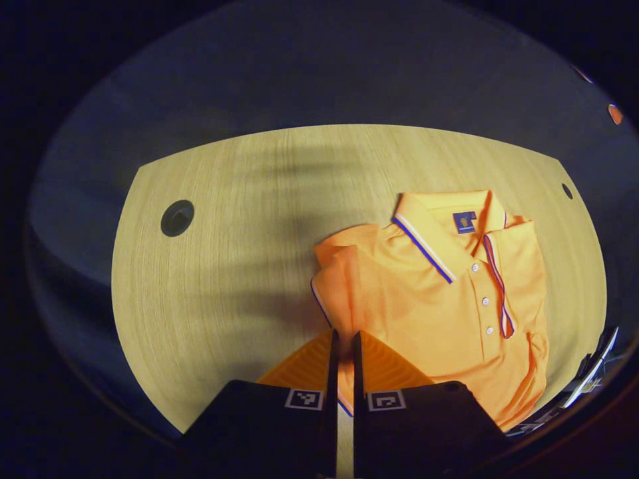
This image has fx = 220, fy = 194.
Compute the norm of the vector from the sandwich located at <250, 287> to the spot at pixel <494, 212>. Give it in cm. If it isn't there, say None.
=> None
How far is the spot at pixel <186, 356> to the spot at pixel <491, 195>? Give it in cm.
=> 49.1cm
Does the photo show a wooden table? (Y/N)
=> Y
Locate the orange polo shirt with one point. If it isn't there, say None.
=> <438, 299>
